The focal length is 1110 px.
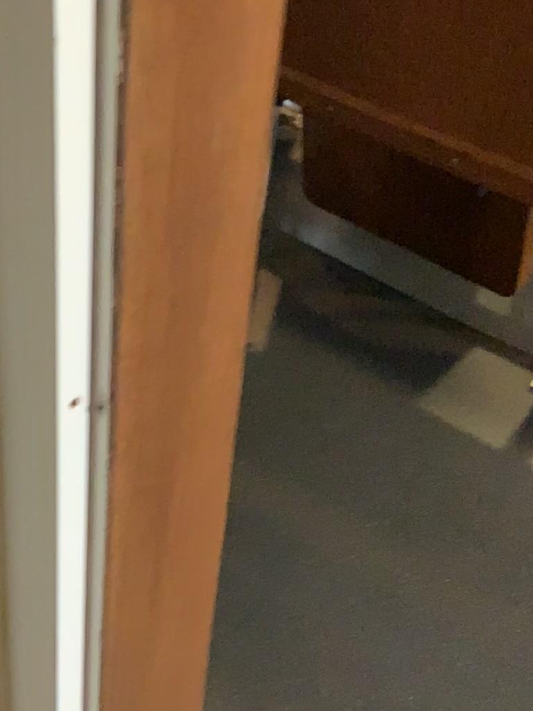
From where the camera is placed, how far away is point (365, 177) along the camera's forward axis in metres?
1.71

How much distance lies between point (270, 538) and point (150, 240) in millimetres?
746

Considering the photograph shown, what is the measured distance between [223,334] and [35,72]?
21 centimetres

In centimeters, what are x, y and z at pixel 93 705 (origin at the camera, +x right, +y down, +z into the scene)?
(-11, 23, 73)

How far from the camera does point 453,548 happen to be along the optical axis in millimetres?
1258

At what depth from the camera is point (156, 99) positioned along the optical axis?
1.60 ft

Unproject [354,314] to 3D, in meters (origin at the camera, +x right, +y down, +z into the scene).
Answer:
(0.13, -0.06, 1.64)

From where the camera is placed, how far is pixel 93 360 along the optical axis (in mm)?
559

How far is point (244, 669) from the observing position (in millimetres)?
1080

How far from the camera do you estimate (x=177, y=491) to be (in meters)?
0.69

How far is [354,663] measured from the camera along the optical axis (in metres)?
1.10

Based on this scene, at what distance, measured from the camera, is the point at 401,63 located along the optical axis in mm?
1452

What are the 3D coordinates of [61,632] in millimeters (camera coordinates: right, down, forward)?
(-124, 168, 679)

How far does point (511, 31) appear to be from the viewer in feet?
4.33
